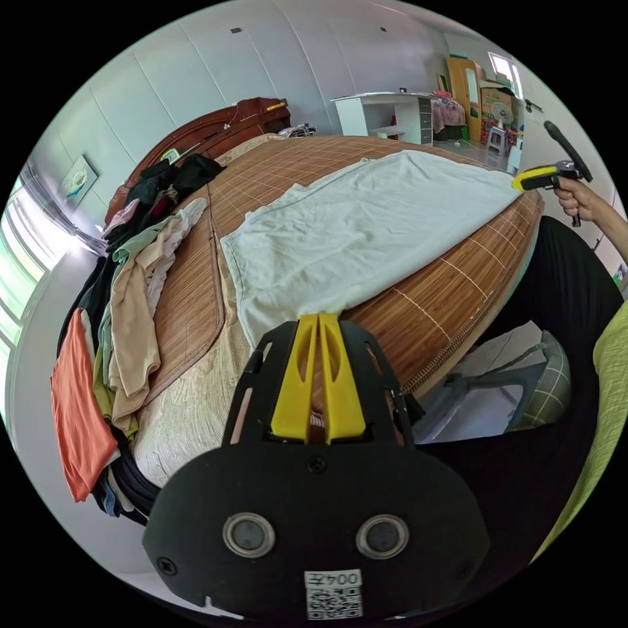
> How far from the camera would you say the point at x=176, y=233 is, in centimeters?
Close to 44.1 centimeters.
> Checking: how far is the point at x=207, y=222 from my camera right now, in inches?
Maybe 19.4 inches.
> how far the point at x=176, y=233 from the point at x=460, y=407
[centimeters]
About 99.2 centimeters.
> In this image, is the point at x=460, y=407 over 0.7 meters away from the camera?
No.
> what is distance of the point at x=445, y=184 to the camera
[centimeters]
I'd estimate 25.4 centimeters.
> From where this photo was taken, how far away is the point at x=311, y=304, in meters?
The depth is 0.198 meters.
